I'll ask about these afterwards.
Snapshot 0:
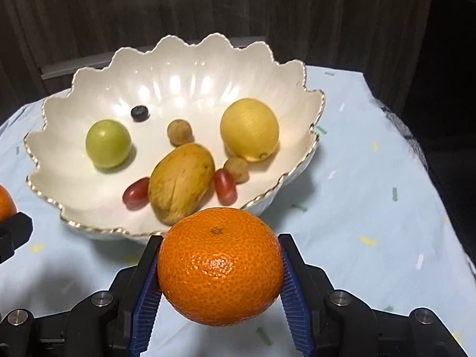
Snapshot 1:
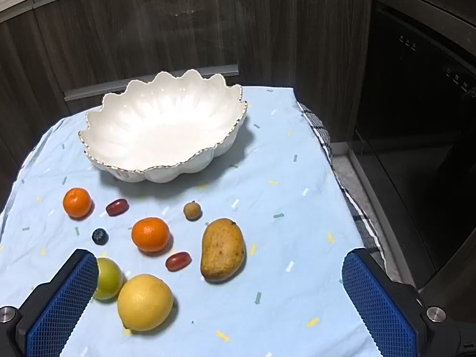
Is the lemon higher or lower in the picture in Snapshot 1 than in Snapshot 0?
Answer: lower
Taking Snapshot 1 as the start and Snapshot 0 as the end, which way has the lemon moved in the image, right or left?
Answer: right
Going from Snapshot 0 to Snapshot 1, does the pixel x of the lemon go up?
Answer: no
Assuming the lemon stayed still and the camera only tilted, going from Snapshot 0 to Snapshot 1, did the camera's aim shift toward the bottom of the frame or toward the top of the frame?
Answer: toward the top of the frame
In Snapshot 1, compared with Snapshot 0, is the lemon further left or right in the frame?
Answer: left
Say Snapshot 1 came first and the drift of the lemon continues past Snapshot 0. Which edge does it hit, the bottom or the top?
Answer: the top
